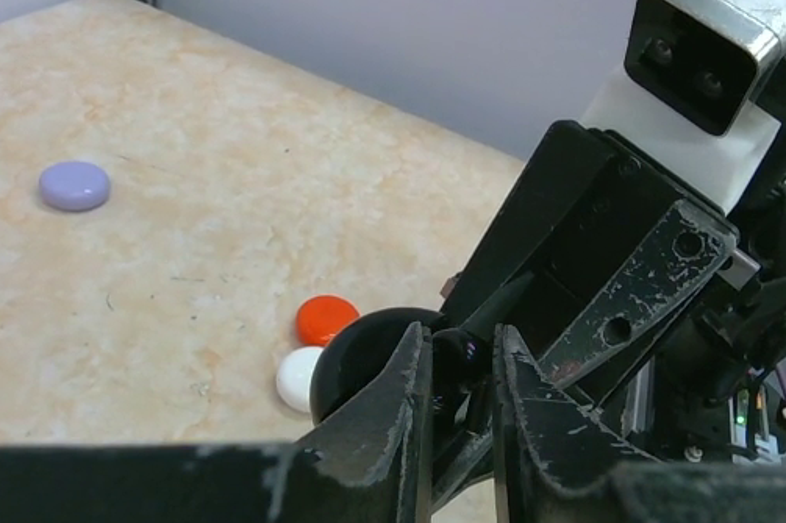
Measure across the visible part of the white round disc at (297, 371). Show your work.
Actual size ≈ 4.0 cm
Edge pixels: (290, 406), (302, 348)
Size in the image = √((302 - 290)² + (406 - 348)²) = 59 px
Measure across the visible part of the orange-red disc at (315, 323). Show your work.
Actual size ≈ 4.3 cm
Edge pixels: (299, 338), (342, 299)
Size in the image = √((342 - 299)² + (338 - 299)²) = 58 px
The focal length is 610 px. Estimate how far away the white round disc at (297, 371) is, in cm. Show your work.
Depth = focal length · actual size / size in the image = 610 · 4.0 / 59 = 41.4 cm
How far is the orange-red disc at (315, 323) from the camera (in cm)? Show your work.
Depth = focal length · actual size / size in the image = 610 · 4.3 / 58 = 45.2 cm
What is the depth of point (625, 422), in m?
0.486
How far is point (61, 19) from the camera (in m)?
0.681
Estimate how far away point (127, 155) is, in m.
0.548
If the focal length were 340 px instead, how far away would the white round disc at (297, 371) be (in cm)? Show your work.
Depth = focal length · actual size / size in the image = 340 · 4.0 / 59 = 23.1 cm
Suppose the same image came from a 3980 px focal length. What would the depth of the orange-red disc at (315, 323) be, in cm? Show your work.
Depth = focal length · actual size / size in the image = 3980 · 4.3 / 58 = 295.1 cm
